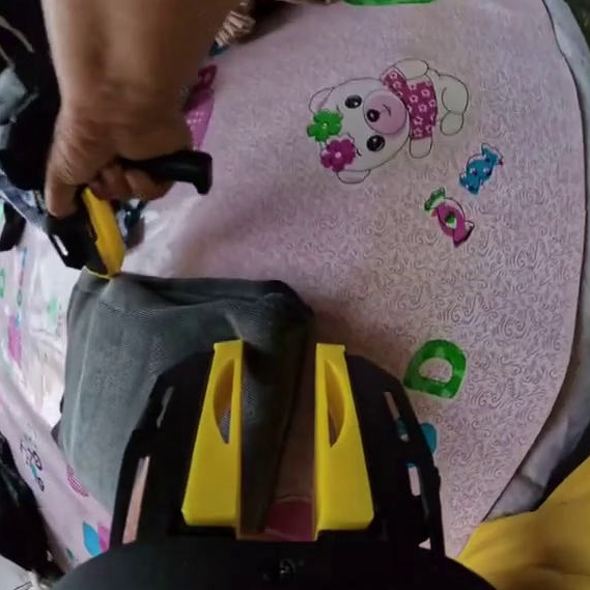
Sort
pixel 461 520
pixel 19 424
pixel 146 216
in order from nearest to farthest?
1. pixel 461 520
2. pixel 146 216
3. pixel 19 424

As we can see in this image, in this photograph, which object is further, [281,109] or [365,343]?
[281,109]

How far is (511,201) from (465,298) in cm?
10.3

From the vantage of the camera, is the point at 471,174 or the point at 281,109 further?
the point at 281,109

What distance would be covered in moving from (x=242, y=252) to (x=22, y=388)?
0.827 meters

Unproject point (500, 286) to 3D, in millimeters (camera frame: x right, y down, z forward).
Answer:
(176, -14, 219)

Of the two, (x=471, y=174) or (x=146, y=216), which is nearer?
(x=471, y=174)

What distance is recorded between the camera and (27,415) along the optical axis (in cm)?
56.6

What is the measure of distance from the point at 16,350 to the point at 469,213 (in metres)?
1.057

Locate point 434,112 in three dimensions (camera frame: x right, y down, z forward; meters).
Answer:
(0.142, -0.189, 0.252)

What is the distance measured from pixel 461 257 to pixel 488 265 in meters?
0.025

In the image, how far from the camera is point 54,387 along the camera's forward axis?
18.78 inches

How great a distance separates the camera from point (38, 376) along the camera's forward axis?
517 millimetres

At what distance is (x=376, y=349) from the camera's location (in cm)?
25.4

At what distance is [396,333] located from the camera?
249mm

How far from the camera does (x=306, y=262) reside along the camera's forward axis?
289mm

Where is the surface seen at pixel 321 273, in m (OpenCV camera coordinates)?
(0.026, -0.021, 0.282)

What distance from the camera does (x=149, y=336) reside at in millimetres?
242

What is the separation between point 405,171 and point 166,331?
263 millimetres

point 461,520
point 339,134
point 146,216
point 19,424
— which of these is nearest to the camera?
point 461,520

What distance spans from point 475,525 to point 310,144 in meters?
0.425

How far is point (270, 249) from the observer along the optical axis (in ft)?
1.003

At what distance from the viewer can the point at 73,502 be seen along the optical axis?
1.522ft
